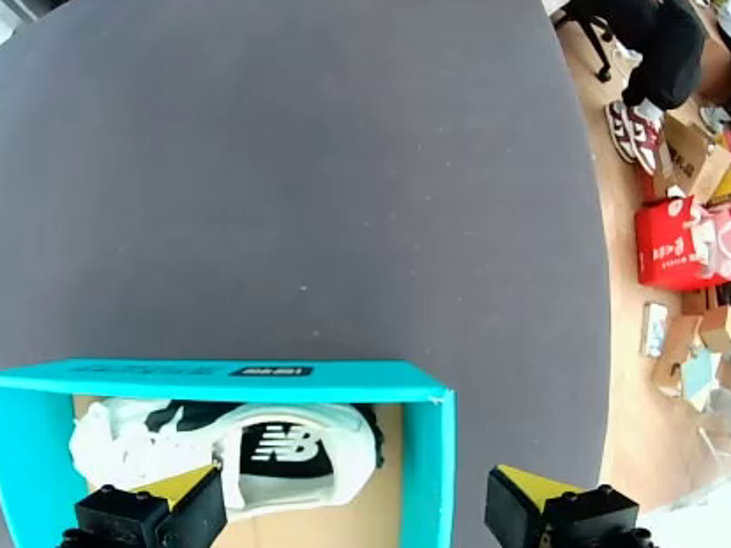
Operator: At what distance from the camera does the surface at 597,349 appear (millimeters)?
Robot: 343 millimeters
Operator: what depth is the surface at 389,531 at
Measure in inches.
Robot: 11.9 inches
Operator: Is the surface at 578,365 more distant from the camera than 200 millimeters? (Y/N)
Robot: Y
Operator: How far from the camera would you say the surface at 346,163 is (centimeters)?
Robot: 35.2 centimeters
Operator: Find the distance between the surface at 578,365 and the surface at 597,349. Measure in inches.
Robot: 1.3 inches
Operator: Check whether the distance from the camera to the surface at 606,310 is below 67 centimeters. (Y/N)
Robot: Y
